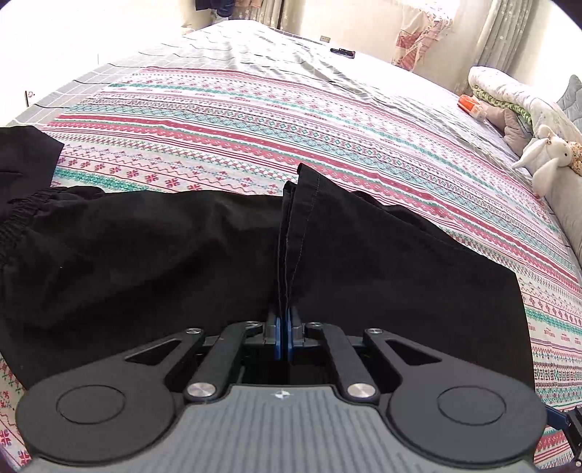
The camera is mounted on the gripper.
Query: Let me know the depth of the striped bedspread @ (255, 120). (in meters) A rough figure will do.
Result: About 0.38 meters from the camera.
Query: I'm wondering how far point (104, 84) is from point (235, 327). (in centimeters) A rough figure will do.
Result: ~65 centimeters
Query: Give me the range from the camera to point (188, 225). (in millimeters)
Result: It's roughly 200 millimeters from the lens.
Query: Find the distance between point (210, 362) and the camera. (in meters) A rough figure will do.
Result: The camera is 0.07 meters from point (210, 362).
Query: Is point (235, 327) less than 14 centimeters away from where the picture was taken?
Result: Yes
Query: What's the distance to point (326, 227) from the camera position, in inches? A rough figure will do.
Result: It's 8 inches away.
